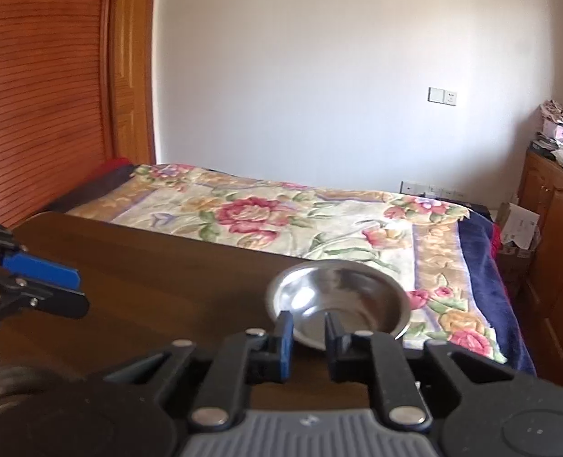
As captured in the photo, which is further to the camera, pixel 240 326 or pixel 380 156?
pixel 380 156

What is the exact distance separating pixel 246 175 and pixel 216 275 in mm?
1880

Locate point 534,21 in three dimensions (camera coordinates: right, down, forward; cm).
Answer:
(138.9, -121.4, 117.3)

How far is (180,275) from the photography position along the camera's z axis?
373 mm

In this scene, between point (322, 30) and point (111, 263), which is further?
point (322, 30)

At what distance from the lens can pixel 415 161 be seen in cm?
181.4

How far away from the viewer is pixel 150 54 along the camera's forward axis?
6.289ft

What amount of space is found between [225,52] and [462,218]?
1693 millimetres

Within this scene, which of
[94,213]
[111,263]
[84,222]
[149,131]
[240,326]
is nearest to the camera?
[240,326]

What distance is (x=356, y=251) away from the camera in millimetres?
906

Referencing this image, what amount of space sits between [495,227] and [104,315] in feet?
3.946

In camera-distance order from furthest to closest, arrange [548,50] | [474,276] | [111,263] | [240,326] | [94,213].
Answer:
[548,50]
[94,213]
[474,276]
[111,263]
[240,326]

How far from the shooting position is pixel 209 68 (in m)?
1.943

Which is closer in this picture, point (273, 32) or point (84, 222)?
point (84, 222)

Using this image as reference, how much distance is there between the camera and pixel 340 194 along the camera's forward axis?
4.145 ft

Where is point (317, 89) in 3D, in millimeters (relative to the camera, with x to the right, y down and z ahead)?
(195, -816, 1815)

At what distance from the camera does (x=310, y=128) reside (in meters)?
1.935

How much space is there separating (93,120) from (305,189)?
3.054 ft

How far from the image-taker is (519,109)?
1.449 m

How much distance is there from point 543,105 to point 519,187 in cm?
53.9

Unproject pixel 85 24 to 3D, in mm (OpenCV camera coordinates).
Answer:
(-781, -789, 934)

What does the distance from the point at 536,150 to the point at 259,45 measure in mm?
1734

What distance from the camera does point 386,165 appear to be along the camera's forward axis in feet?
6.176
